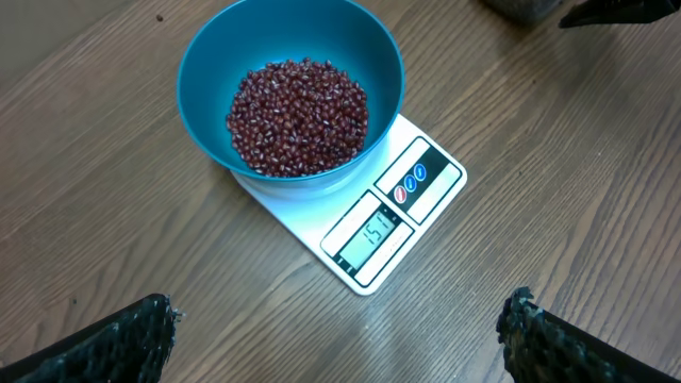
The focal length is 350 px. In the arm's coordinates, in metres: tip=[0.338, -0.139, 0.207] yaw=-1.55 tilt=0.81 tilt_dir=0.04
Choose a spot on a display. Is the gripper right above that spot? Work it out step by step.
Display: at (369, 237)
Going straight down, the gripper lands at: (347, 317)
Offset right in the image ≈ 0.019 m
Offset up in the image ≈ 0.066 m
Image right, in the arm's axes = (cos(yaw), sin(yaw)) = (cos(-1.55), sin(-1.55)) = (0.021, -1.000)
Image up, in the arm's axes = (-sin(yaw), cos(yaw)) = (1.000, 0.021)
Move = offset right × image right + offset up × image up = 0.019 × (0.021, -1.000) + 0.066 × (1.000, 0.021) = (0.066, -0.018) m
New position = tip + move = (0.338, -0.139) + (0.066, -0.018) = (0.404, -0.157) m
Length of the move = √(0.066² + (-0.018)²) = 0.068 m
Lined up (within 0.02 m)? 0.068 ≥ 0.02, so no
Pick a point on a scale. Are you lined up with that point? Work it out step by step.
Scale: at (360, 217)
Going straight down, the gripper lands at: (347, 317)
Offset right in the image ≈ 0.011 m
Offset up in the image ≈ 0.083 m
Image right, in the arm's axes = (cos(yaw), sin(yaw)) = (cos(-1.55), sin(-1.55)) = (0.021, -1.000)
Image up, in the arm's axes = (-sin(yaw), cos(yaw)) = (1.000, 0.021)
Move = offset right × image right + offset up × image up = 0.011 × (0.021, -1.000) + 0.083 × (1.000, 0.021) = (0.083, -0.009) m
New position = tip + move = (0.338, -0.139) + (0.083, -0.009) = (0.421, -0.148) m
Length of the move = √(0.083² + (-0.009)²) = 0.083 m
Lined up (within 0.02 m)? 0.083 ≥ 0.02, so no
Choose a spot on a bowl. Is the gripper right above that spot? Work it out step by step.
Bowl: at (263, 31)
Going straight down, the gripper lands at: (347, 317)
Offset right in the image ≈ -0.074 m
Offset up in the image ≈ 0.232 m
Image right, in the arm's axes = (cos(yaw), sin(yaw)) = (cos(-1.55), sin(-1.55)) = (0.021, -1.000)
Image up, in the arm's axes = (-sin(yaw), cos(yaw)) = (1.000, 0.021)
Move = offset right × image right + offset up × image up = -0.074 × (0.021, -1.000) + 0.232 × (1.000, 0.021) = (0.230, 0.079) m
New position = tip + move = (0.338, -0.139) + (0.230, 0.079) = (0.568, -0.060) m
Length of the move = √(0.230² + 0.079²) = 0.243 m
Lined up (within 0.02 m)? 0.243 ≥ 0.02, so no
